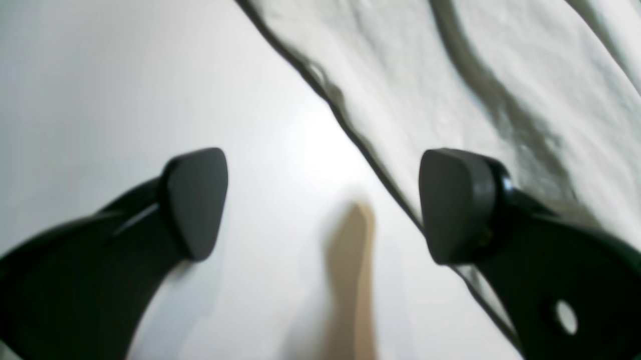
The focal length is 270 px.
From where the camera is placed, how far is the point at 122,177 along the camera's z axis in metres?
0.128

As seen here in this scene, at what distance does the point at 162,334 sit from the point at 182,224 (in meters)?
0.087

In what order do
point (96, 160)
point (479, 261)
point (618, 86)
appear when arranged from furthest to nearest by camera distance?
point (618, 86), point (96, 160), point (479, 261)

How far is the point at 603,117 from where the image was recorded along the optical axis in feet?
0.699

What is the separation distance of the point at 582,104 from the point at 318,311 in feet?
0.823

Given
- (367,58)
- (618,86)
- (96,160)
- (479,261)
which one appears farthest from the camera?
(618,86)

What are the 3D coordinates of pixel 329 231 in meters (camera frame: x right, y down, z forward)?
(0.002, 0.027, 0.148)

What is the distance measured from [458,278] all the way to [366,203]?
0.242 ft

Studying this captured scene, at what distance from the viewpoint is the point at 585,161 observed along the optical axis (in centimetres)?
19.5

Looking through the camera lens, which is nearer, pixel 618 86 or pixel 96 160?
pixel 96 160

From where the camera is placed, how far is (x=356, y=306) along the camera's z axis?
0.146 m

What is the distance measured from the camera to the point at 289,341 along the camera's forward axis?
136 mm

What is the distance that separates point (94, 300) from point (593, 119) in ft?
1.012

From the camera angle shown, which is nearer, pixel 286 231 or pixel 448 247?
pixel 448 247

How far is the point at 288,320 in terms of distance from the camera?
5.40 inches

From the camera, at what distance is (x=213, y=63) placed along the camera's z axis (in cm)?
14.7

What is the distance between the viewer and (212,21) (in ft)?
0.493

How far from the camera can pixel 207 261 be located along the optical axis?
5.18 inches

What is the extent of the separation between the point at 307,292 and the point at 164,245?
0.088m

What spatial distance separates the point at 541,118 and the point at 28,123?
11.50 inches

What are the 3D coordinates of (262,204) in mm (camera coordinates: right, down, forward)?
(-33, 11, 142)

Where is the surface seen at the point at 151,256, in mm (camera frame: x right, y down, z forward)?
(-42, 18, 65)

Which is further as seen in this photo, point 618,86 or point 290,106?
point 618,86
